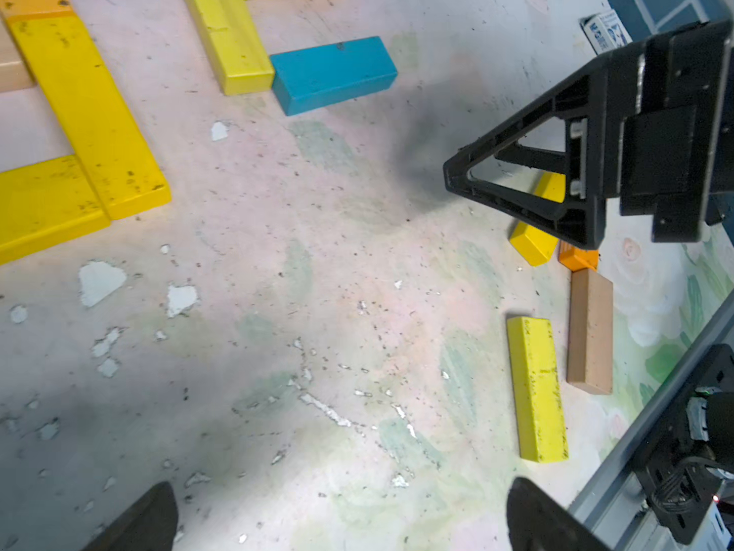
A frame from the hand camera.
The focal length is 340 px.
### So how far is the spot at pixel (432, 549) from the spot at pixel (600, 205)? (Unit: mm) No need to be exact.
186

### Is the spot at pixel (432, 549) farther from the camera than the spot at pixel (678, 5)? Write 1 for yes and 0 for no.
0

### Give me the depth of the spot at pixel (651, 519). (Unit: mm) No need to be exact.
274

### between the spot at pixel (233, 428) and the spot at pixel (513, 240) which is further from camera
spot at pixel (513, 240)

### Depth reading at the spot at pixel (158, 283)? (Unit: mm) No need to be exact.
157

### How far is the spot at pixel (600, 205) from where the picture was taken? (Unit: mm) No need to be exact.
158

### How far is the spot at pixel (233, 428) to the spot at pixel (158, 283)? (Unit: mm) No need to be exact.
75

